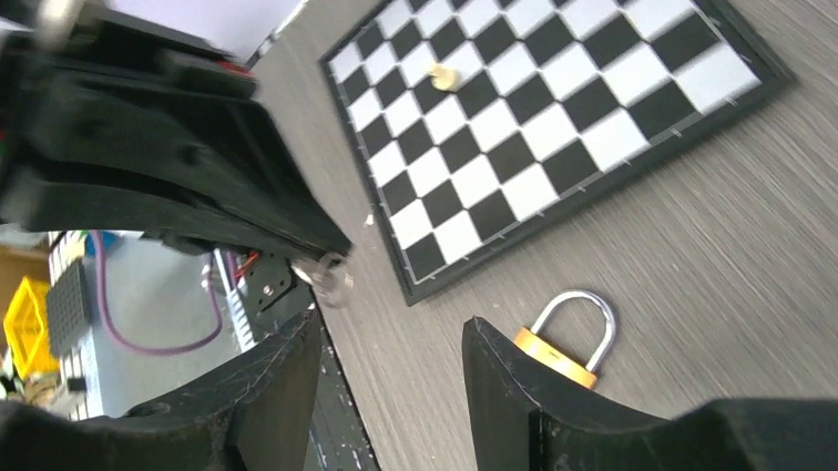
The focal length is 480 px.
[request] Along the line the hand is pointing, how far ahead of the fingertips does the chessboard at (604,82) lie?
[reply] about 25.6 centimetres
[request] left or right for the chessboard
[reply] right
